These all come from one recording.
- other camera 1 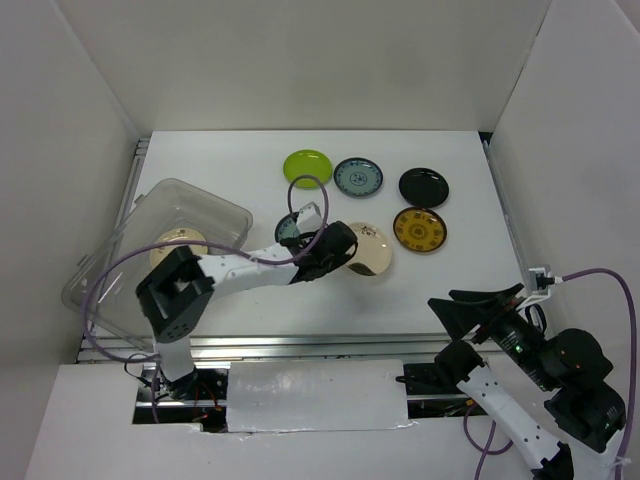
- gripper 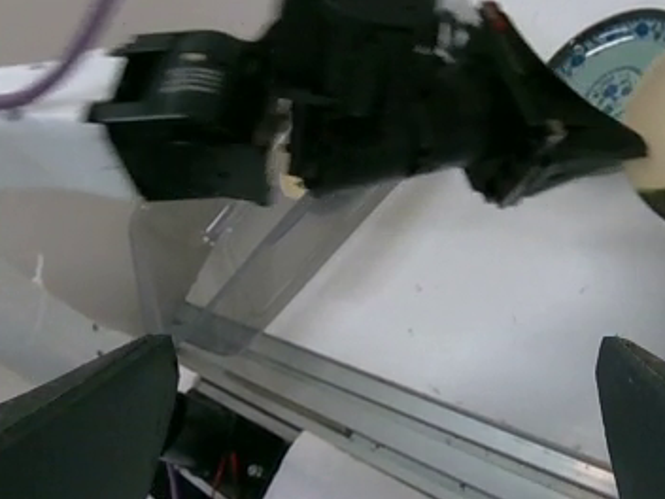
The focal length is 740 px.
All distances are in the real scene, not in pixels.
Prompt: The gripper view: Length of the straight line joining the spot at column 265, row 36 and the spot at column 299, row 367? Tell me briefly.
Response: Just about 0.407m.

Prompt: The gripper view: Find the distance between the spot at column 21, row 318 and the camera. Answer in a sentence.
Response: That's 0.532m.

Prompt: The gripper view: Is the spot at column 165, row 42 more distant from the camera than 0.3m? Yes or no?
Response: Yes

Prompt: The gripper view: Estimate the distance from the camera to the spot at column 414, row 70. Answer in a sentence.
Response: It's 0.346m away.

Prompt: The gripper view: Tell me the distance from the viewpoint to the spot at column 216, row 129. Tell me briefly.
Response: 0.348m.

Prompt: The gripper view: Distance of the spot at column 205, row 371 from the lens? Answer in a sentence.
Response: I'd say 0.819m.

